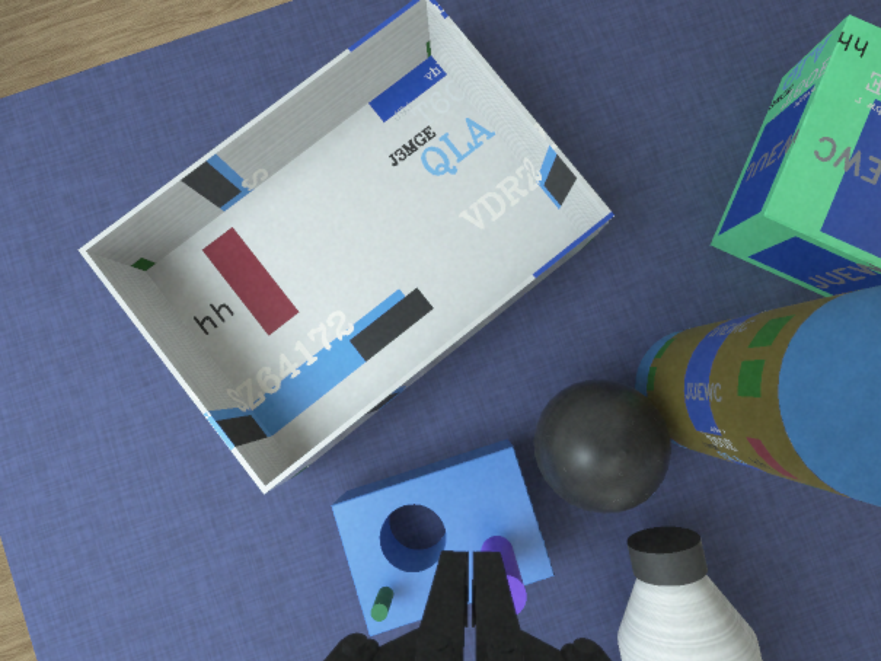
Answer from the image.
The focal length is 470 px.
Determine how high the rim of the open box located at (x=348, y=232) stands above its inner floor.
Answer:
Roughly 1.5in.
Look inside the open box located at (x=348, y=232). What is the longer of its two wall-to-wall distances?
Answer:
Roughly 7.1in.
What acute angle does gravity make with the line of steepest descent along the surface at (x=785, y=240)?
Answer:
Roughly 0 deg.
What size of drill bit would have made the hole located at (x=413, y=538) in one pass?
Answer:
Roughly 1.1in.
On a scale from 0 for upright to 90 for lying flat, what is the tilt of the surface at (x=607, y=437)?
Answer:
Roughly 73 deg.
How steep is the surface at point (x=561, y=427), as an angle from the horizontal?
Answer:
Roughly 53 deg.
